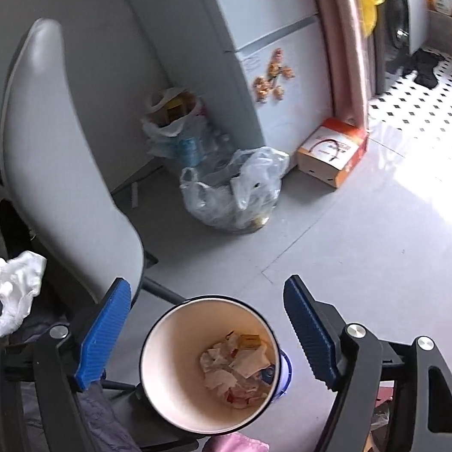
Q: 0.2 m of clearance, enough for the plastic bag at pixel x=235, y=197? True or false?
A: false
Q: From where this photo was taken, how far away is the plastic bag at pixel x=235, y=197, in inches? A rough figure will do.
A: Looks like 33 in.
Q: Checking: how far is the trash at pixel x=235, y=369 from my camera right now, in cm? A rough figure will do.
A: Maybe 51 cm.
